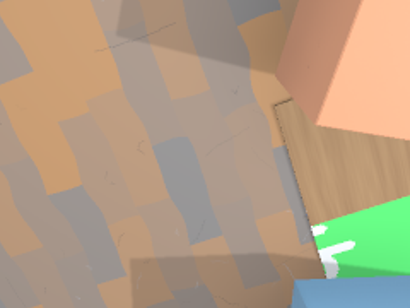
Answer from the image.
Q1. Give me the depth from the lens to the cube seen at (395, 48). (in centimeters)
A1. About 14.0 cm

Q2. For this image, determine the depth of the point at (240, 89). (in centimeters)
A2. About 18.5 cm

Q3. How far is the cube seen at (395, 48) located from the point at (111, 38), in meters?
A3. About 0.084 m

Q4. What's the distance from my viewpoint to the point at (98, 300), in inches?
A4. About 8.7 in

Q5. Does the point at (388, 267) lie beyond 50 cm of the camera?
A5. No

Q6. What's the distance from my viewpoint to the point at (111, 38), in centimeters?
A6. About 16.9 cm

